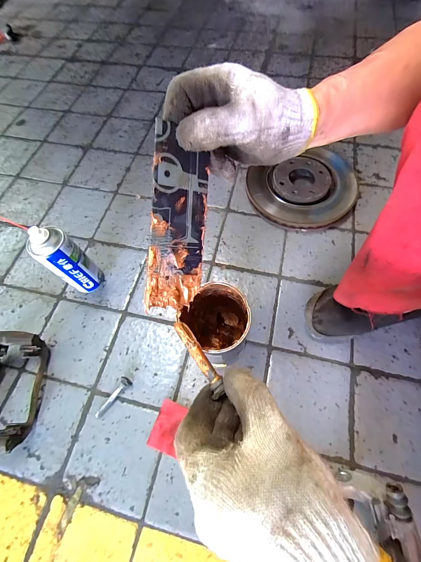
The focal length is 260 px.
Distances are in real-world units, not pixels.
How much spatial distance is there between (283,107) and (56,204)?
675mm

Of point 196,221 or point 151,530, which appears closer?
point 196,221

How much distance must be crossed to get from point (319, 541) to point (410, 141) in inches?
11.09

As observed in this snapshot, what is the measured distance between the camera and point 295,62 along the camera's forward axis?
2.966 feet

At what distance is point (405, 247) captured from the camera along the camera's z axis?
27.4 centimetres

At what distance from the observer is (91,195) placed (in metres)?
0.704

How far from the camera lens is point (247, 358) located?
49.5cm

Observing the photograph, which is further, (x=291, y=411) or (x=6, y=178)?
(x=6, y=178)

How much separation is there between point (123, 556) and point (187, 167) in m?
0.550

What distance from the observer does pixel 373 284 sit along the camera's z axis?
1.195 ft

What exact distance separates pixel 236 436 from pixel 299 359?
30.4 cm

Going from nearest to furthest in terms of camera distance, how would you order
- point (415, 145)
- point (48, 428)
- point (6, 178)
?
point (415, 145), point (48, 428), point (6, 178)

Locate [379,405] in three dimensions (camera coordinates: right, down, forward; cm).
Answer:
(29.7, 21.7, 44.9)

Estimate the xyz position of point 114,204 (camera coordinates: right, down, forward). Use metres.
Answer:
(-0.255, -0.205, 0.684)

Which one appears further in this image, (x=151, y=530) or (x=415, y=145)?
(x=151, y=530)

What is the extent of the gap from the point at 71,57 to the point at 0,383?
120.5 cm

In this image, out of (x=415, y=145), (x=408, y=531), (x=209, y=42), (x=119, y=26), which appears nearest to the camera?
(x=415, y=145)

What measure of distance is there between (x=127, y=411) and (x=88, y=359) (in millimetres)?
129

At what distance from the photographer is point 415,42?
10.21 inches

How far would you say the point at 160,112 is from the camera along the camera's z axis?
0.841 meters

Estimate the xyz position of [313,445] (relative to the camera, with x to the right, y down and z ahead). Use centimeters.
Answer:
(17.2, 27.4, 43.4)

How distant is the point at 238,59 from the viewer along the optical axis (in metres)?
0.914

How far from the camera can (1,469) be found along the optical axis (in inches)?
17.95
